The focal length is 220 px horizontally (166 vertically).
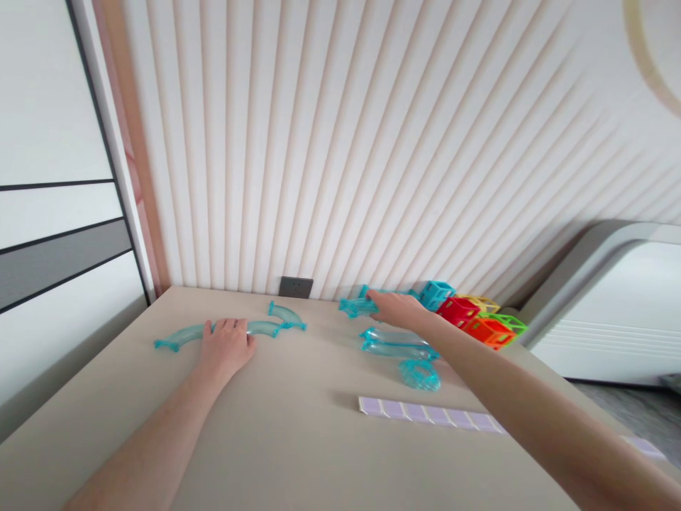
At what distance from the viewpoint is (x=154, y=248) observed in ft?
1.58

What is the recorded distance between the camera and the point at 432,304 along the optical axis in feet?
2.21

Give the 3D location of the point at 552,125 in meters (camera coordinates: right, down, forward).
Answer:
(0.353, -0.297, 0.458)

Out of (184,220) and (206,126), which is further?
(184,220)

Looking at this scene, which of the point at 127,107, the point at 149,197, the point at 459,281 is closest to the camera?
the point at 127,107

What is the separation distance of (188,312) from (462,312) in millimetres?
638

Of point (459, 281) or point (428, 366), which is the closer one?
point (428, 366)

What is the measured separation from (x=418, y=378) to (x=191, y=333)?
44.5 cm

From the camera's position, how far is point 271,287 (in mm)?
615

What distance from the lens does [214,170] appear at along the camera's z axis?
1.291 feet

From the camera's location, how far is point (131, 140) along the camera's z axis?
1.074ft

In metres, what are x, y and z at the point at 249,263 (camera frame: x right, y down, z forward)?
(-0.243, 0.029, 0.553)

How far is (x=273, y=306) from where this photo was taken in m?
0.56

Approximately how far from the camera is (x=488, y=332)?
19.78 inches

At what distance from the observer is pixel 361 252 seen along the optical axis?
0.58 metres

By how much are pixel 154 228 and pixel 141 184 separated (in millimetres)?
137

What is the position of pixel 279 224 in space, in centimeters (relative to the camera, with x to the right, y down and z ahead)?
(-14.4, -9.5, 49.3)

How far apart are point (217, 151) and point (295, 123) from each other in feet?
0.53

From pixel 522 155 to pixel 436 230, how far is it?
0.724 ft

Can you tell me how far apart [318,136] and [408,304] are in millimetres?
443

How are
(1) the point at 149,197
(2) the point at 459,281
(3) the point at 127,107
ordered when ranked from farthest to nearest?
1. (2) the point at 459,281
2. (1) the point at 149,197
3. (3) the point at 127,107

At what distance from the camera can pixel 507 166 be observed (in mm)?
494

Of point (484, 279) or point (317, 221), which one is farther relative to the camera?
point (484, 279)
